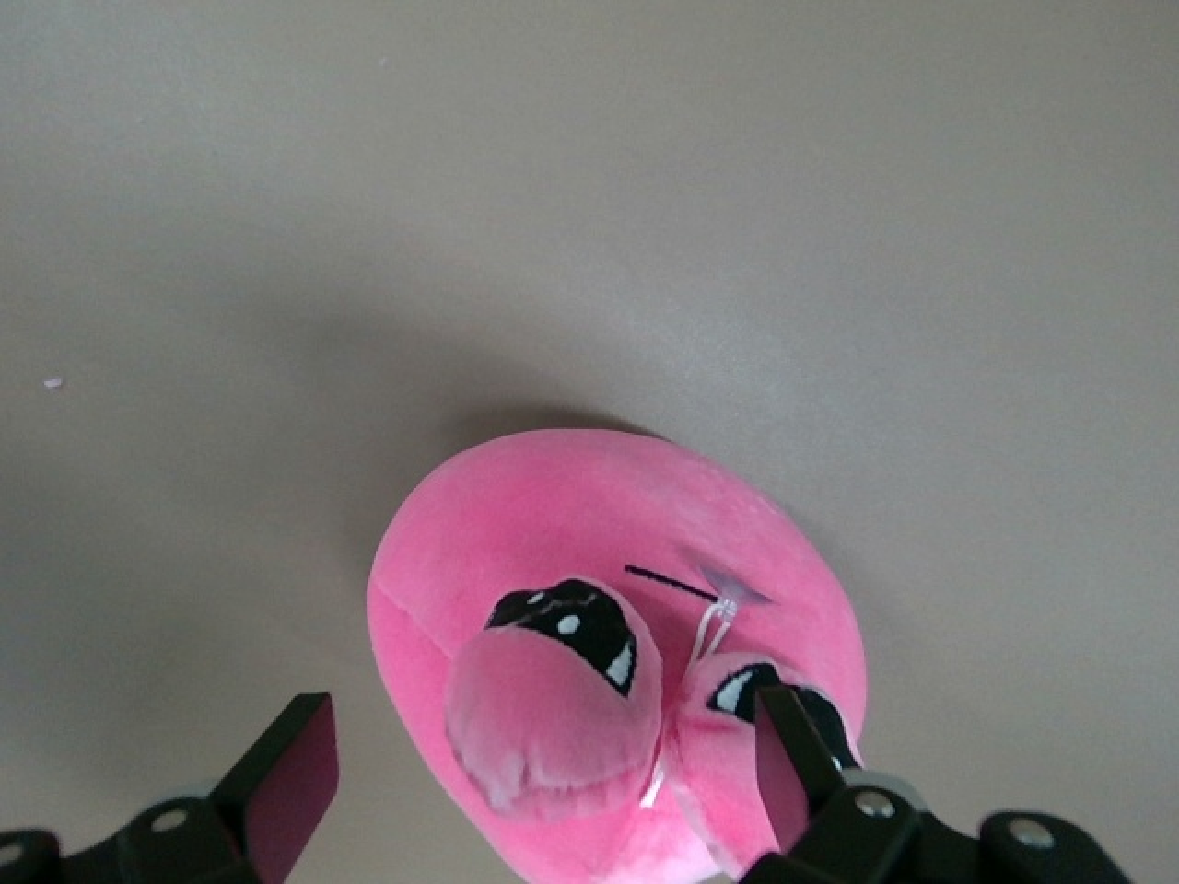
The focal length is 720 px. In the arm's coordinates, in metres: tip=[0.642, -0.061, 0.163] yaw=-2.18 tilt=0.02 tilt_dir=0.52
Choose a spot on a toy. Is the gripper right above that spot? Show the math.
Toy: at (608, 625)
Where the gripper would land: (546, 704)
Gap right in the picture ≈ 0.015 m
Gap up in the picture ≈ 0.015 m
Picture right, in the arm's axes = (cos(yaw), sin(yaw)) = (cos(-2.18), sin(-2.18)) = (-0.572, -0.820)
Picture up, in the arm's axes = (-sin(yaw), cos(yaw)) = (0.820, -0.572)
Move = gap right * picture right + gap up * picture up = 0.015 * (-0.572, -0.820) + 0.015 * (0.820, -0.572) = (0.004, -0.021) m
Goal = tip + move = (0.642, -0.061) + (0.004, -0.021) = (0.646, -0.082) m
Distance to move = sqrt(0.004^2 + (-0.021)^2) = 0.021 m
Lined up (within 0.02 m)? 0.021 >= 0.02, so no
